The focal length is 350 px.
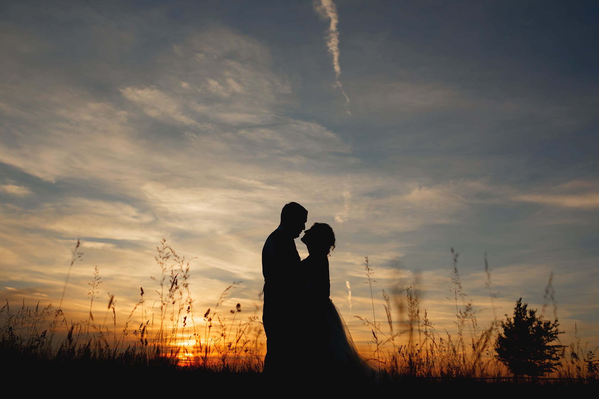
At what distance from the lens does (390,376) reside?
13.7 ft

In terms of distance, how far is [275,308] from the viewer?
3709mm

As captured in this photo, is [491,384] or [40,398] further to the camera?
[491,384]

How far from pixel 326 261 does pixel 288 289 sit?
0.70 m

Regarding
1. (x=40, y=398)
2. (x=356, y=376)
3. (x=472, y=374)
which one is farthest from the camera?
(x=472, y=374)

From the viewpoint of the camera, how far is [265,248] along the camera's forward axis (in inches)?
150

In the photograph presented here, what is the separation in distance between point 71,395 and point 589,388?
17.3 ft

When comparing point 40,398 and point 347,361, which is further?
point 347,361

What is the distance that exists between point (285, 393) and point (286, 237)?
4.98ft

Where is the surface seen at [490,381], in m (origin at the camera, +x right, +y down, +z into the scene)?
(2.20, 2.12, 4.06)

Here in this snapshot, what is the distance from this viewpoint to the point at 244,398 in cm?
336

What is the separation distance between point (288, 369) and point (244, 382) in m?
0.79

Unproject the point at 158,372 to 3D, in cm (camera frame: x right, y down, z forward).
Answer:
(-159, 197, 393)

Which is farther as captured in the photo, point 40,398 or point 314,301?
point 314,301

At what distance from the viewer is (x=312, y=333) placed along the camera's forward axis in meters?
3.69

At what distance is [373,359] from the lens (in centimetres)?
446

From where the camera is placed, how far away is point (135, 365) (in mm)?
4241

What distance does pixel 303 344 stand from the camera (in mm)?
3626

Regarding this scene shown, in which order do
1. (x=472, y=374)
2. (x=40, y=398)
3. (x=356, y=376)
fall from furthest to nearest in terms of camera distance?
(x=472, y=374), (x=356, y=376), (x=40, y=398)

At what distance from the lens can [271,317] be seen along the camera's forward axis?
12.2ft

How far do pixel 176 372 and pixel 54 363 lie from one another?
138cm

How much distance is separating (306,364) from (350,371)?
0.45 m

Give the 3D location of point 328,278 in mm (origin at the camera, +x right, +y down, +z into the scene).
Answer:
(338, 951, 4128)
